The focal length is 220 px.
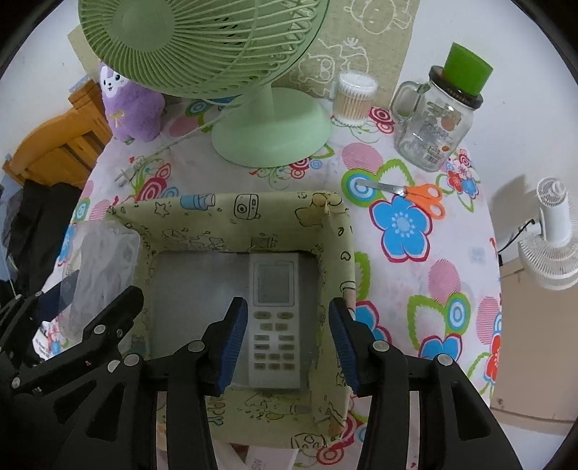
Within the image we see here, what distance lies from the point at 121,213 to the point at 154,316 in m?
0.114

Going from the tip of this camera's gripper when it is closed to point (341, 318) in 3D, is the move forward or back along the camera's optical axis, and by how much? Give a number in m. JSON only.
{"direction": "back", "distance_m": 0.036}

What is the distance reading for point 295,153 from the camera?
10.27 inches

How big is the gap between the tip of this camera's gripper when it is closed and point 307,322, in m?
0.062

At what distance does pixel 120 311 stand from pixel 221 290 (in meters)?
0.118

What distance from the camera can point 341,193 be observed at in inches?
9.76

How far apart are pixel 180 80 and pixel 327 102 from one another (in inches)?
10.37

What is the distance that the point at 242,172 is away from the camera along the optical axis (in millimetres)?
262

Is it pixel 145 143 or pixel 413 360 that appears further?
pixel 145 143

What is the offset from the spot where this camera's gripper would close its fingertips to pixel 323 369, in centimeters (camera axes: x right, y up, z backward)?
(2.3, -4.5, -0.2)

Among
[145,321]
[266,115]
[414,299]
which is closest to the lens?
[145,321]

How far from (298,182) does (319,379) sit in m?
0.206

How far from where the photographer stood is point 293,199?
0.135 m

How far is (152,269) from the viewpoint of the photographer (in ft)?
0.660

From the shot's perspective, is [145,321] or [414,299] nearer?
[145,321]

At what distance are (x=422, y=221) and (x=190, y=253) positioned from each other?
0.269 metres

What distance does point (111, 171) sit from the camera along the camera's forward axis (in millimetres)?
283

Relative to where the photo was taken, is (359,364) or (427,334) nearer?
(359,364)

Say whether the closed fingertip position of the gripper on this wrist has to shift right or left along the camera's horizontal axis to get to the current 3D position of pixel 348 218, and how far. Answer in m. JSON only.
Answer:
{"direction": "right", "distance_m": 0.036}

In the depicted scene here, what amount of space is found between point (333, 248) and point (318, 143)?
0.188 m

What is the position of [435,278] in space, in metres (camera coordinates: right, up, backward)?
(0.167, -0.035, -0.210)

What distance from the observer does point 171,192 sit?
258 mm

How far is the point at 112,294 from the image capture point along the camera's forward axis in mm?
103

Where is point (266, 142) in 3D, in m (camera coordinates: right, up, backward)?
(-0.026, 0.132, -0.257)

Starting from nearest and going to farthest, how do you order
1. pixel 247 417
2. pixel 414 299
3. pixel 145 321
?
pixel 247 417 → pixel 145 321 → pixel 414 299

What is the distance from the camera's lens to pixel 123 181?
10.65 inches

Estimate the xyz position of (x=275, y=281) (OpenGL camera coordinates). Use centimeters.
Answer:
(-1.0, -2.9, -18.9)
